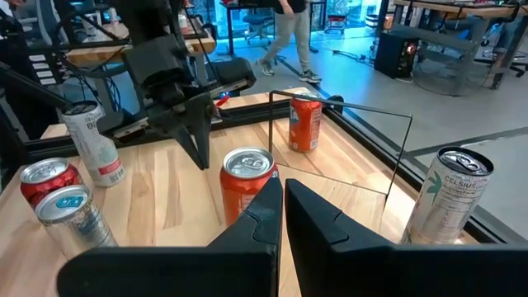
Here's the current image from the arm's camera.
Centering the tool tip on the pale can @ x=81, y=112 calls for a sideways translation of 0.301 m to the left.
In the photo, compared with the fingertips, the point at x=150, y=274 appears lower.
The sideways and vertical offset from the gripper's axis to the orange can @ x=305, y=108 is 0.076 m to the right and 0.059 m down.
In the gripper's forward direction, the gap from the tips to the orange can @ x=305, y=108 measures 0.431 m.
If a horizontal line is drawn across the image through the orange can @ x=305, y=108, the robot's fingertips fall below it.
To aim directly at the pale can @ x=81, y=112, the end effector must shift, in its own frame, down.
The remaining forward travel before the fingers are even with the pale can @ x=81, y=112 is 0.327 m.
